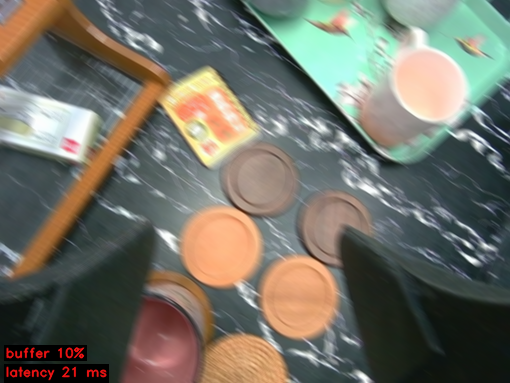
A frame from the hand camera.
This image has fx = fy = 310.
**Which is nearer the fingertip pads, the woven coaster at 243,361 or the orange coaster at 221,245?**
orange coaster

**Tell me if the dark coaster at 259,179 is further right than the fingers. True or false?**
True.

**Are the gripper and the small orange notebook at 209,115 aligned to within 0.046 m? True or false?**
False.

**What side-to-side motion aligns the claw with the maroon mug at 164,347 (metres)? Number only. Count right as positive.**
-0.086

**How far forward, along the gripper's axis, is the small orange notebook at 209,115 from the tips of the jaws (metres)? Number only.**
0.230

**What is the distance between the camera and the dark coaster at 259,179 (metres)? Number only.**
0.371

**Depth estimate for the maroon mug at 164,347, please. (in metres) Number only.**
0.318

